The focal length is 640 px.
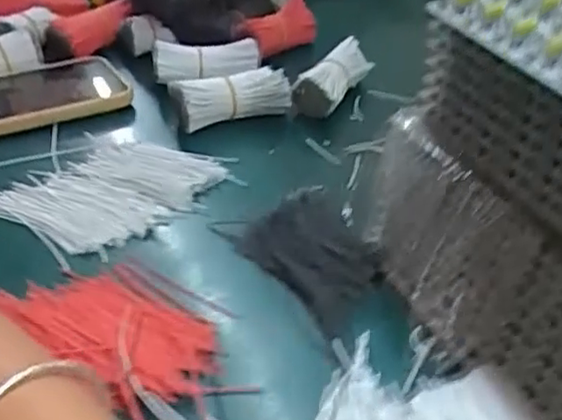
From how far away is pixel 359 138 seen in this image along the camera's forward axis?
512 mm

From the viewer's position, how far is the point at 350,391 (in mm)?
303

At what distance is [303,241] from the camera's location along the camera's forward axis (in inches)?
15.28

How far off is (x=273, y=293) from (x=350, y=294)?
0.04m

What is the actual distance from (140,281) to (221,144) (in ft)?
0.51

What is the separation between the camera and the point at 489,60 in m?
0.32

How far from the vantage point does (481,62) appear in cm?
32.7

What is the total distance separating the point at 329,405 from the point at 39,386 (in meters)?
0.14

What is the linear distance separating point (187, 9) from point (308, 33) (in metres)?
0.12

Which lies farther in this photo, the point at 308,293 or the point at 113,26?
the point at 113,26

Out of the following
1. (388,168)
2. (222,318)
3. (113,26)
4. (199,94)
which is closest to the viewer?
(222,318)

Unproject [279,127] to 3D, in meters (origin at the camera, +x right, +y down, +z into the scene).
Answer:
(-0.001, -0.065, 0.526)

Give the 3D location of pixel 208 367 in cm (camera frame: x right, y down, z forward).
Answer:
(-3.6, 7.9, 31.4)

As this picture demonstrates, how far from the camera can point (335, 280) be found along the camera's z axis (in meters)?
0.36

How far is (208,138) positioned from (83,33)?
9.29 inches

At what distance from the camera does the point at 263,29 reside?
0.61 m

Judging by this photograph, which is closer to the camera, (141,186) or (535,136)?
(535,136)

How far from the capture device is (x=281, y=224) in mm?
405

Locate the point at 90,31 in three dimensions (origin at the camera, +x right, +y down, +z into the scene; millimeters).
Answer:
(-183, -169, 650)

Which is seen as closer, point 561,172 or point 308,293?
point 561,172

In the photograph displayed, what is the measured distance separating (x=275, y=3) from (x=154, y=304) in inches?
15.87

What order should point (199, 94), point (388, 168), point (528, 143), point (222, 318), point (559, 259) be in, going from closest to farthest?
point (559, 259), point (528, 143), point (222, 318), point (388, 168), point (199, 94)

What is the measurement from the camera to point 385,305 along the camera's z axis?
0.34 meters
